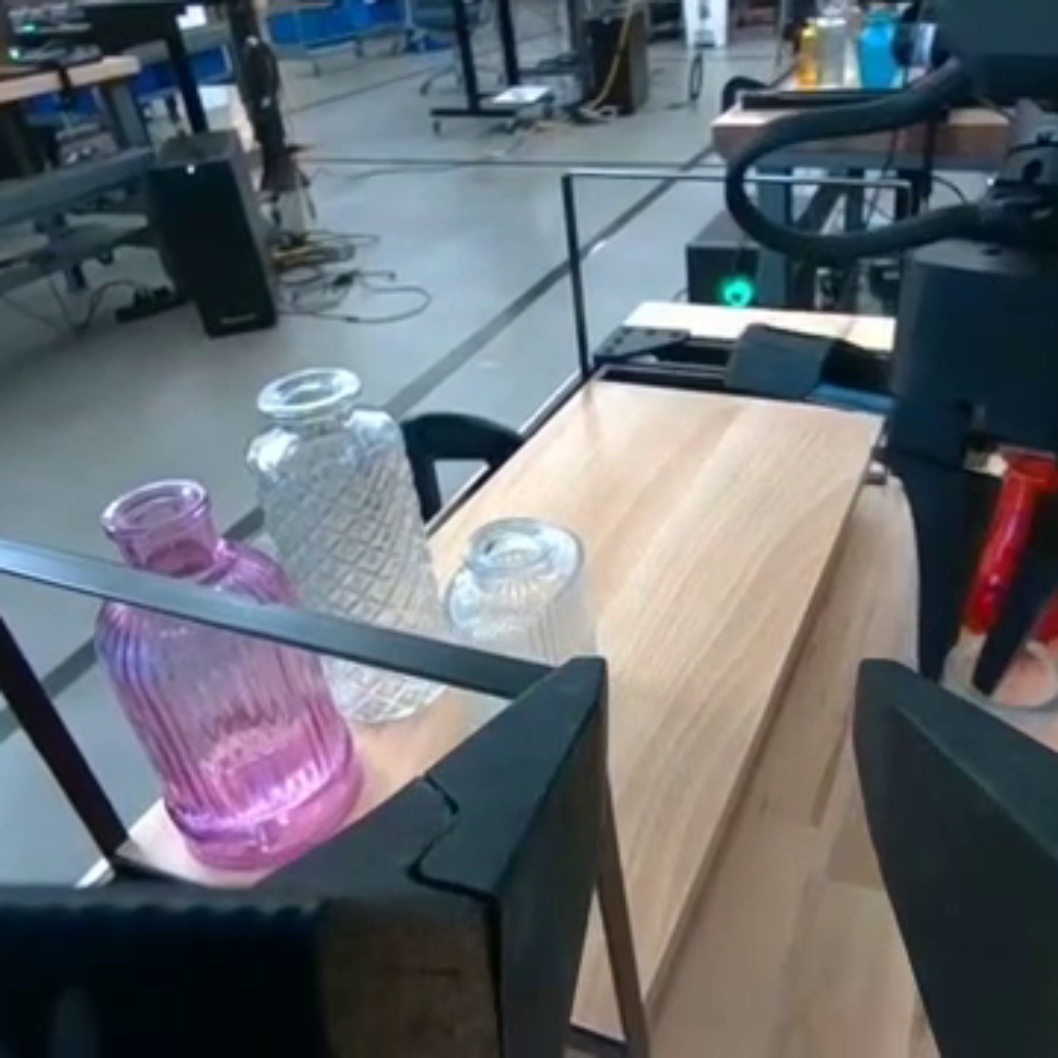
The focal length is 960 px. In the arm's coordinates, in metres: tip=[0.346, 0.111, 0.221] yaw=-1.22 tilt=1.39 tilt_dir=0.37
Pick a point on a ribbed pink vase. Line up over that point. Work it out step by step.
Ribbed pink vase: pixel (239, 683)
Spot straight below the gripper: below the picture
Offset right in the picture ~ -0.150 m
Offset up in the picture ~ 0.145 m
Picture right, in the arm's axes = (cos(yaw), sin(yaw)) = (cos(-1.22), sin(-1.22)) = (0.344, -0.939)
Picture up, in the arm's axes = (-sin(yaw), cos(yaw)) = (0.939, 0.344)
Move = offset right * picture right + offset up * picture up = -0.150 * (0.344, -0.939) + 0.145 * (0.939, 0.344) = (0.085, 0.191) m
New position = tip + move = (0.346, 0.111) + (0.085, 0.191) = (0.431, 0.302) m
Length of the move = sqrt(0.085**2 + 0.191**2) = 0.209 m
Lined up before moving (within 0.02 m)? 0.209 >= 0.02, so no
